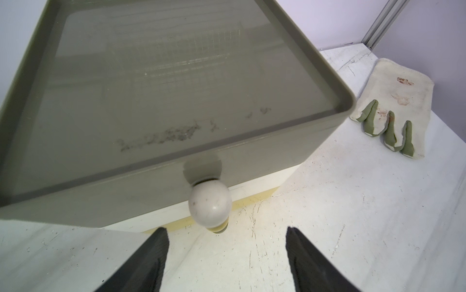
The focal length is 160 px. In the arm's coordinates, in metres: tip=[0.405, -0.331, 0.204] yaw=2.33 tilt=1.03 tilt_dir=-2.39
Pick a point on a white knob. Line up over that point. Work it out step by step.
White knob: pixel (210, 205)
Going straight down, the gripper lands at: (226, 247)
Gap right in the image: about -0.012 m
Gap up in the image: about 0.015 m
Image right, in the arm's axes = (cos(yaw), sin(yaw)) = (cos(2.33), sin(2.33)) = (-0.688, 0.725)
Image up, in the arm's axes = (-sin(yaw), cos(yaw)) = (-0.725, -0.688)
Move = gap right * image right + gap up * image up = -0.012 * (-0.688, 0.725) + 0.015 * (-0.725, -0.688) = (-0.003, -0.019) m
Target = tip + move = (0.405, -0.331) + (-0.003, -0.019) = (0.402, -0.350) m
Distance to move = sqrt((-0.003)^2 + (-0.019)^2) = 0.019 m
Lined up before the move (within 0.02 m)? 0.019 < 0.02, so yes
